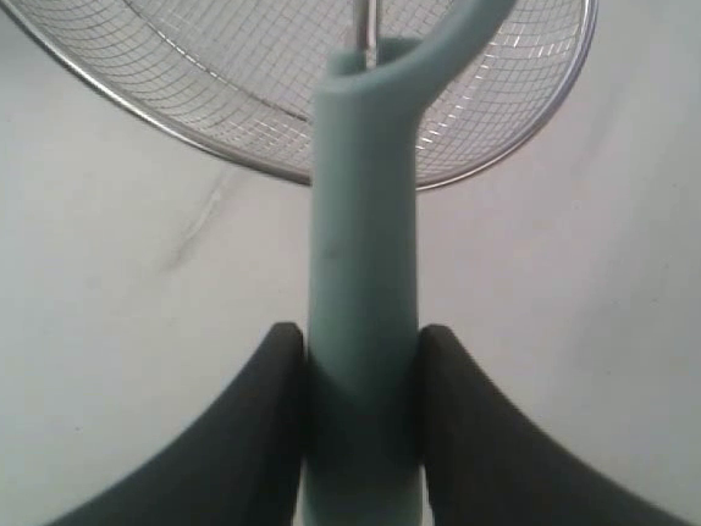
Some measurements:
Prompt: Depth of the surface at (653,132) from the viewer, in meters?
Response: 0.305 m

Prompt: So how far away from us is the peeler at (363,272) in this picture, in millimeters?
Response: 104 mm

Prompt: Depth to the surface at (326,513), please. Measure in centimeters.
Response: 11.1 cm

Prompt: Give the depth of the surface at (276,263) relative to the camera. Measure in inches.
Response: 11.4 in

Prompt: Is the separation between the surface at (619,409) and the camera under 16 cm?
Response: No

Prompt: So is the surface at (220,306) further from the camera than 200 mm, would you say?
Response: Yes

